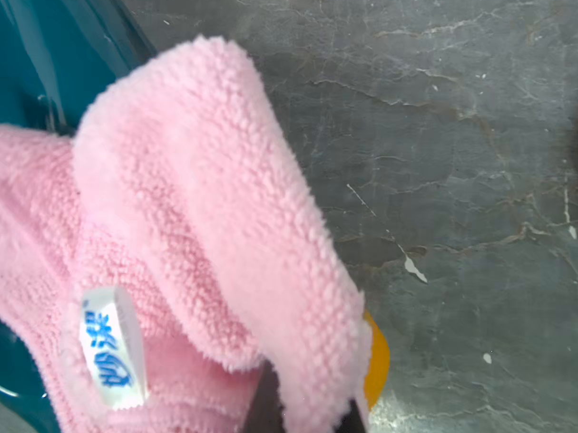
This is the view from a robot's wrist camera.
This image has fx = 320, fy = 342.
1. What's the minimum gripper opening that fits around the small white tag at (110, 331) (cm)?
1.4
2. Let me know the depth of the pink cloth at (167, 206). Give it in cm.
7.6
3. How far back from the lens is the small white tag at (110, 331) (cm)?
8.0
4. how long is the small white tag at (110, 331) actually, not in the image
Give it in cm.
3.0
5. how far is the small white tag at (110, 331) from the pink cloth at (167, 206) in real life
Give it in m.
0.033
